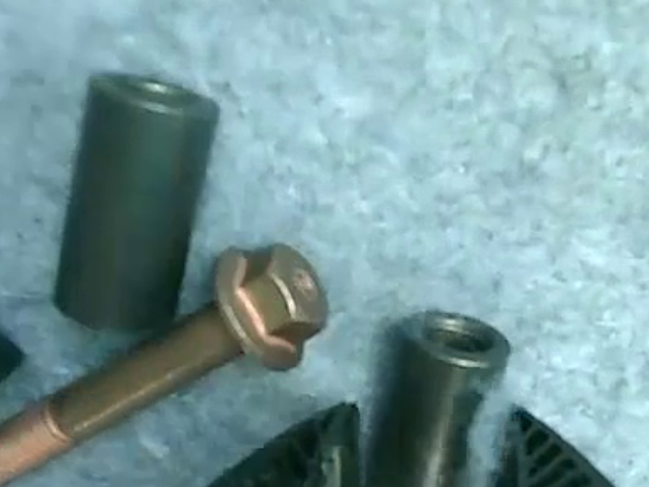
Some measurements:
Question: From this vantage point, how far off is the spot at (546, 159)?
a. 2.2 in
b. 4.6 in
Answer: b

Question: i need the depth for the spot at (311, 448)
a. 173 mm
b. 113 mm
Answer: b

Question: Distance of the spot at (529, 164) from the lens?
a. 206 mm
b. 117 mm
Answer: b

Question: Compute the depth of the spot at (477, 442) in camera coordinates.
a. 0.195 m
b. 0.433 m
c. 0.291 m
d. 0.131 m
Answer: d

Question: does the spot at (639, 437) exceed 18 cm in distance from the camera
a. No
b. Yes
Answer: a

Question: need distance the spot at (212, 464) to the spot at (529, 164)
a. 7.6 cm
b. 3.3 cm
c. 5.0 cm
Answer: a

